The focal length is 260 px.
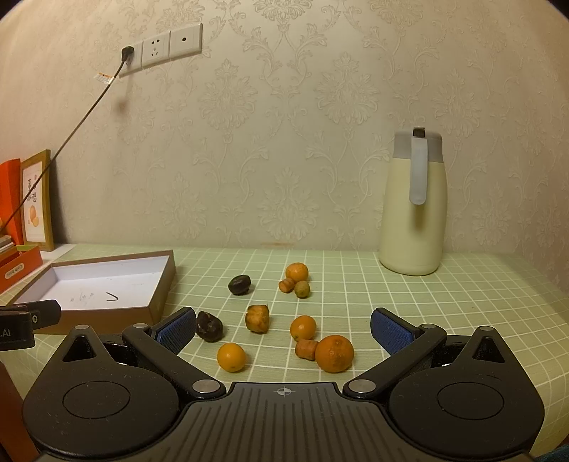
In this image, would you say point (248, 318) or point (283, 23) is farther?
point (283, 23)

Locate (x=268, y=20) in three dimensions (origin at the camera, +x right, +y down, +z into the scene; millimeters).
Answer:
(-35, -508, 438)

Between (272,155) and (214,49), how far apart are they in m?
0.302

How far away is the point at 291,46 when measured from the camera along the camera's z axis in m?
0.459

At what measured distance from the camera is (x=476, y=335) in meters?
0.072

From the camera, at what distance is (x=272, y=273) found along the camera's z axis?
1.629 feet

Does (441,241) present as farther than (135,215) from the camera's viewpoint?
No

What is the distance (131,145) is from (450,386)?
75.4cm

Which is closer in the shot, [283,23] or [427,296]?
[427,296]

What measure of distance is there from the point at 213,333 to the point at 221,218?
360 millimetres

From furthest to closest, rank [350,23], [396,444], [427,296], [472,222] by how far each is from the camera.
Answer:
[472,222]
[350,23]
[427,296]
[396,444]

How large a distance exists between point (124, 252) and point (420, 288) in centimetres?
67.3

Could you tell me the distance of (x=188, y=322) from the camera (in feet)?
0.378

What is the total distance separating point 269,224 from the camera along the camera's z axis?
611mm

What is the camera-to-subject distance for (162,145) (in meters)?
0.572

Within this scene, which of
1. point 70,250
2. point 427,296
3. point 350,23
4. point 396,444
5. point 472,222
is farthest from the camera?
point 70,250

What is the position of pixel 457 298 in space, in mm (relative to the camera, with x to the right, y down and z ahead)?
(292, 90, 369)

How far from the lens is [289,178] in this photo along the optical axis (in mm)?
568

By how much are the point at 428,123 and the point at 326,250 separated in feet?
1.250

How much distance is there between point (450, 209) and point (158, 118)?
0.741 meters

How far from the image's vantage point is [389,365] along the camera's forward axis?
6.5cm

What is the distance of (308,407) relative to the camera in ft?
0.167

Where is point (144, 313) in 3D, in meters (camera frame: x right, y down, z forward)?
(-0.184, 0.090, 0.306)
